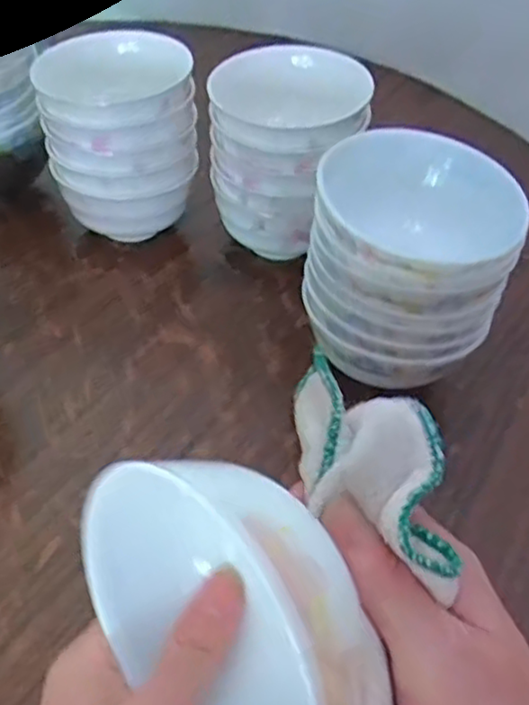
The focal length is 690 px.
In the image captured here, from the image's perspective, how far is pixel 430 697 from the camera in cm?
21.5

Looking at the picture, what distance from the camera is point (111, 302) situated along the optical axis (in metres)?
0.479

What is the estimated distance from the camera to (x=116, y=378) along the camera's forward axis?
0.432 m

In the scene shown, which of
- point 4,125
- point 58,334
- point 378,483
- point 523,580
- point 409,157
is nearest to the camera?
point 378,483

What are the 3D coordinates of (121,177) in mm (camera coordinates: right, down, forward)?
(-97, -118, 467)

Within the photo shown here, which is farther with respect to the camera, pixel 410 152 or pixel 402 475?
pixel 410 152

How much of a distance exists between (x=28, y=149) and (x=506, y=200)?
1.159 feet

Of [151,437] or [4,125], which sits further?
[4,125]

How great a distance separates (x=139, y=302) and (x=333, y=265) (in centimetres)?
16.7

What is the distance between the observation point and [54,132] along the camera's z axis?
461 millimetres

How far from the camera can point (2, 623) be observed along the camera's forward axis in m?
0.316

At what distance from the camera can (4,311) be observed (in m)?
0.462

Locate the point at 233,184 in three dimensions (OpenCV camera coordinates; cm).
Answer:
(-2.1, -11.4, 47.3)

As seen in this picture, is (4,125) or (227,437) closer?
(227,437)

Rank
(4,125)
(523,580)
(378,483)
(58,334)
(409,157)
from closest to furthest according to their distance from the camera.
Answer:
(378,483) < (523,580) < (409,157) < (58,334) < (4,125)

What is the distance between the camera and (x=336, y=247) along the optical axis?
1.186ft

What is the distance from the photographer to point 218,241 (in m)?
0.545

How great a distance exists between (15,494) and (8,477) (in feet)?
0.041

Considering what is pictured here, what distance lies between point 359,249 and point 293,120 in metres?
0.163

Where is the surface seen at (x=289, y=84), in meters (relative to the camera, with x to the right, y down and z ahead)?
(0.017, -0.180, 0.473)

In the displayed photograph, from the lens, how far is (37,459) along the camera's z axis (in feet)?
1.256

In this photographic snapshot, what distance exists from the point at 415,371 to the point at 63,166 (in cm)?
27.5

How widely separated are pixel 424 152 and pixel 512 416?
170mm
